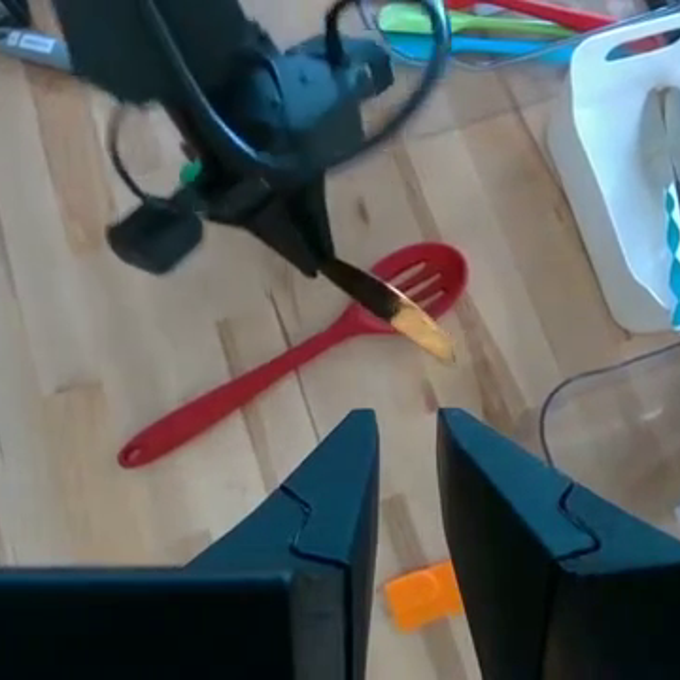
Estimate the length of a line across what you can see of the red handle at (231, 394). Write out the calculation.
Actual span: about 17.7 cm
Opposite edges: (119, 463), (346, 326)
Span in pixels = sqrt((346 - 119)^2 + (463 - 326)^2) = 265 px
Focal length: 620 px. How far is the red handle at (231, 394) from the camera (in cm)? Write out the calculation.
Distance from the camera = focal length * actual span / span in pixels = 620 * 17.7 / 265 = 41.4 cm
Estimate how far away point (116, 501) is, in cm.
41.5
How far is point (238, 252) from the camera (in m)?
0.451
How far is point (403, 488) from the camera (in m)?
0.416
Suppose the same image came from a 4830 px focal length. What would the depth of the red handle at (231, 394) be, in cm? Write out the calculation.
Distance from the camera = focal length * actual span / span in pixels = 4830 * 17.7 / 265 = 322.6 cm
